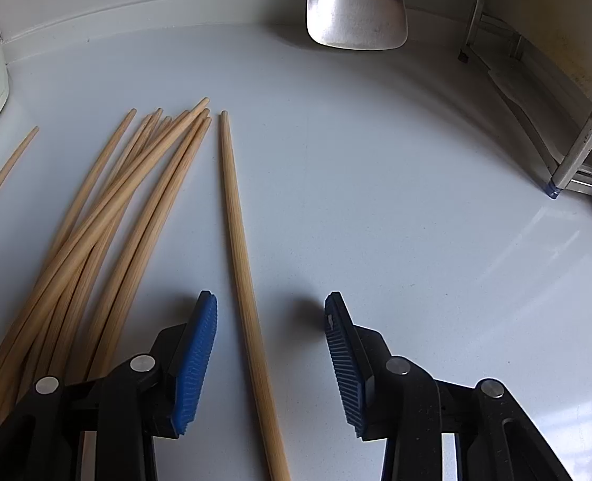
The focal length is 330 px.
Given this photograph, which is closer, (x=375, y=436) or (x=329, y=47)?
(x=375, y=436)

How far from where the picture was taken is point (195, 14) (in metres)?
0.297

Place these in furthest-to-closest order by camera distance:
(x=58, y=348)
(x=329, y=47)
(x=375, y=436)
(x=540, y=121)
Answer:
(x=329, y=47) > (x=540, y=121) > (x=58, y=348) > (x=375, y=436)

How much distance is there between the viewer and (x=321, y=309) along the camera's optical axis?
0.426 ft

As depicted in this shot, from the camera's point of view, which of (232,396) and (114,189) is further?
(114,189)

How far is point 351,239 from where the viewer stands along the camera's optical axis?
15.0 centimetres

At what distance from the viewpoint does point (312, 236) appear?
0.490 feet

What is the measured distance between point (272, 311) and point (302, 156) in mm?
93

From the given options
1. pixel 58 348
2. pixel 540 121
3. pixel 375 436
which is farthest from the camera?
pixel 540 121

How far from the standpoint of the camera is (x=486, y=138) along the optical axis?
208 mm

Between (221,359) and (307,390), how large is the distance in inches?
1.35

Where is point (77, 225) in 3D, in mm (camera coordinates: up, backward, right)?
(7, -142, -114)

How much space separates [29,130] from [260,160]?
0.208 m

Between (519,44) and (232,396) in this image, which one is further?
(519,44)

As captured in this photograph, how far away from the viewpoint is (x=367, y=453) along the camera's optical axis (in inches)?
3.86

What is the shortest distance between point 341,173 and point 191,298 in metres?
0.102

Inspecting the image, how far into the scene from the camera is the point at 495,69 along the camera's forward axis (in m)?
0.241

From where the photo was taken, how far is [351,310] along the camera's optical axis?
5.12 inches

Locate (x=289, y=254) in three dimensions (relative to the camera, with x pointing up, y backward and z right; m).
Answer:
(-0.006, -0.143, -0.003)

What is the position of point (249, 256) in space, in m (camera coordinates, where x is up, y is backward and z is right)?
(-0.007, -0.142, -0.020)

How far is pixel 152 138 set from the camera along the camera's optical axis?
180mm

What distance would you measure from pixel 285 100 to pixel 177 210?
4.53 inches

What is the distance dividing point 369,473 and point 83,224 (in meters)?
0.162
